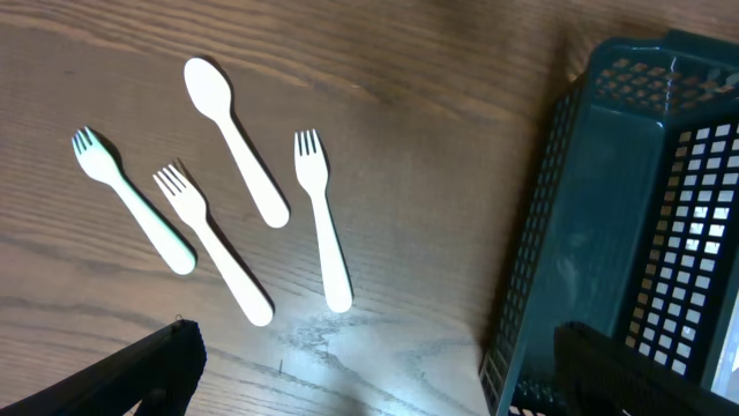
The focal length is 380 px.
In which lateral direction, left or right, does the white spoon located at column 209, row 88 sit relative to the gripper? Left for the white spoon located at column 209, row 88.
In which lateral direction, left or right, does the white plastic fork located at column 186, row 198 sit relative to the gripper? Left for the white plastic fork located at column 186, row 198.
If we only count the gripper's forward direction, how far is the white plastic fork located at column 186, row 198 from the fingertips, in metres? Approx. 0.228 m.
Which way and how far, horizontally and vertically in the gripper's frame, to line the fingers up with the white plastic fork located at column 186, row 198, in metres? The gripper should go 0.164 m left and 0.064 m down.
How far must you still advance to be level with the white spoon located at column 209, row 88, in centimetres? Approx. 26.3 cm.
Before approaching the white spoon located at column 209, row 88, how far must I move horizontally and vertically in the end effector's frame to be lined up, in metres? Aligning the claw with the white spoon located at column 209, row 88 in the gripper frame takes 0.141 m left and 0.024 m up.
